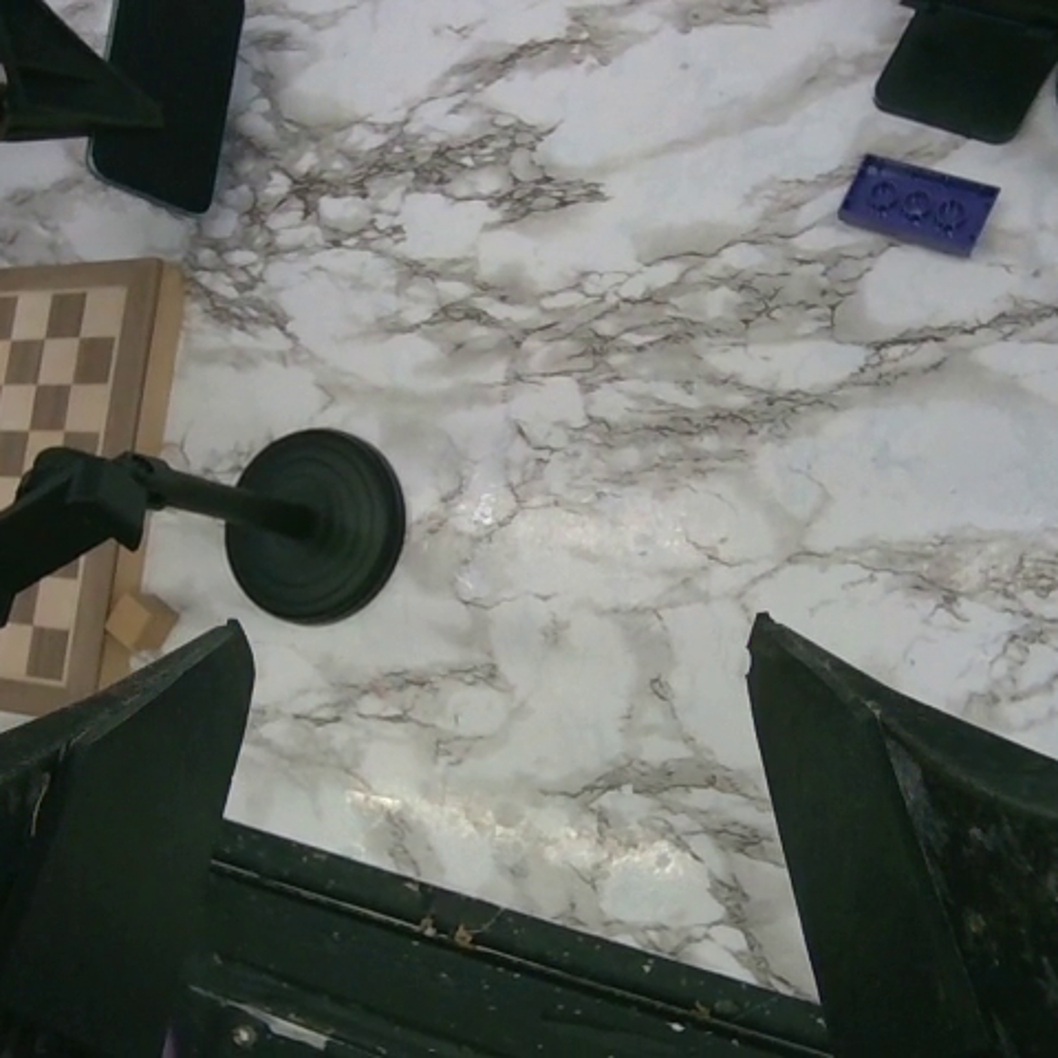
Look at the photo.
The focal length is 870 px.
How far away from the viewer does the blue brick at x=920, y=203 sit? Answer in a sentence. It's roughly 0.408 m from the lens.
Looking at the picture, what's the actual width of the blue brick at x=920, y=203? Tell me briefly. Close to 0.036 m.
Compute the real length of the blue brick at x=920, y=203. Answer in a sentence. It measures roughly 0.064 m.
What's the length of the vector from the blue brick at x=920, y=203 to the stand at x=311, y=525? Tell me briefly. Looks like 0.352 m.
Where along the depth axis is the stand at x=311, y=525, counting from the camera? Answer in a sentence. I'd estimate 0.485 m.
